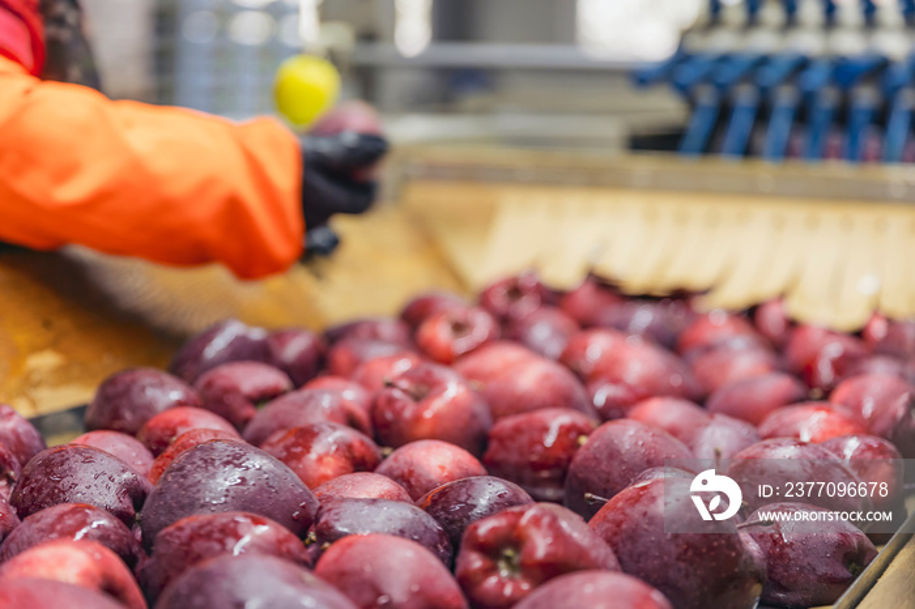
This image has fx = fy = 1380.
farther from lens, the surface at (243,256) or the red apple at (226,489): The surface at (243,256).
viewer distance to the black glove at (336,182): 45 in.
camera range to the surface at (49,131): 35 in.
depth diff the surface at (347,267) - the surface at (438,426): 19 in.
